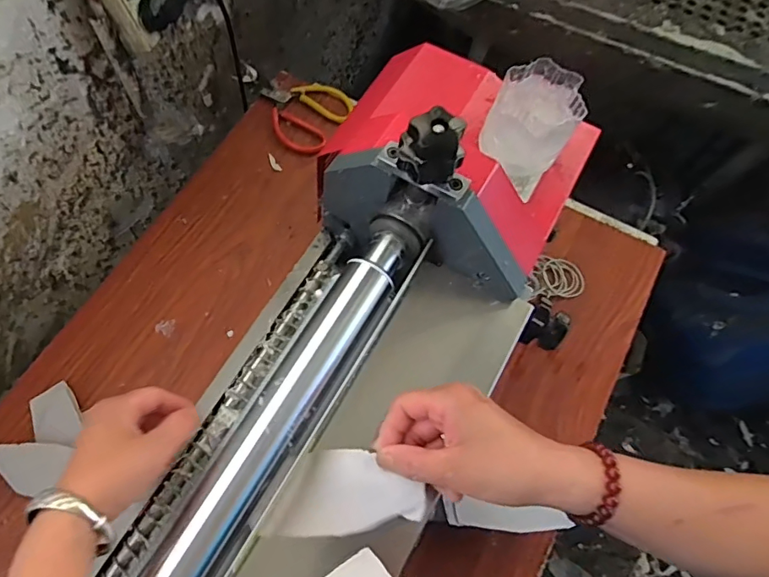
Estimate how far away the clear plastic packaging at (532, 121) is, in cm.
45.7
